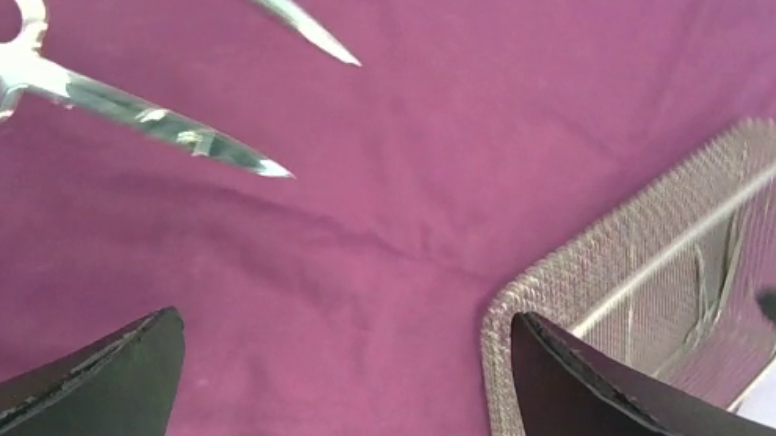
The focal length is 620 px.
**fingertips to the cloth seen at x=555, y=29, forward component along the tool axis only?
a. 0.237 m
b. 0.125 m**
a

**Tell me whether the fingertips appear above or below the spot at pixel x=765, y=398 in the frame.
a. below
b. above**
b

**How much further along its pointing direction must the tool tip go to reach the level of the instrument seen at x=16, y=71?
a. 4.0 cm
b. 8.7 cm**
b

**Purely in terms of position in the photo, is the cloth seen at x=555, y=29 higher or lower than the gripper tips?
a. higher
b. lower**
a

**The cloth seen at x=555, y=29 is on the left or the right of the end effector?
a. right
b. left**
a

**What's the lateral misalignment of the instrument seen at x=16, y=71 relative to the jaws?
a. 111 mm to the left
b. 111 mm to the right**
a

